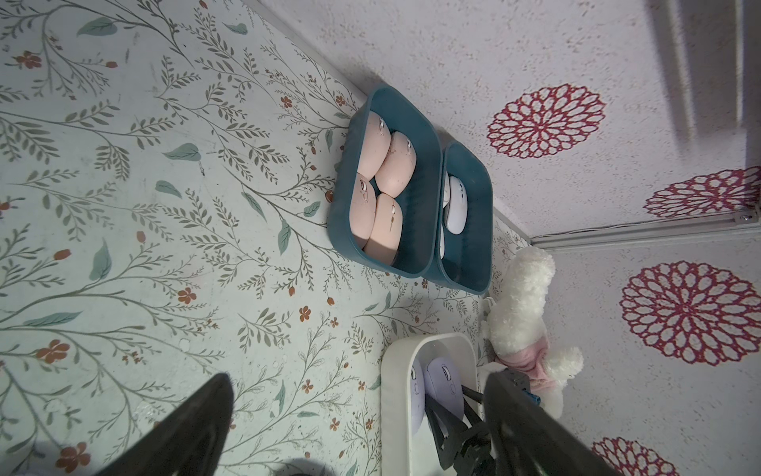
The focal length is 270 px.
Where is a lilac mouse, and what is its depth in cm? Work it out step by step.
Location: (442, 374)
Edges: (425, 391), (461, 386)
Apparent size = sqrt((461 - 425)^2 + (391 - 386)^2) = 36 px
Real size: about 5.4 cm
Distance from the camera = focal length * real size / apparent size = 270 * 5.4 / 36 = 40.5 cm
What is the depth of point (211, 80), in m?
0.29
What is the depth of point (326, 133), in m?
0.38
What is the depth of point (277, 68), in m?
0.35
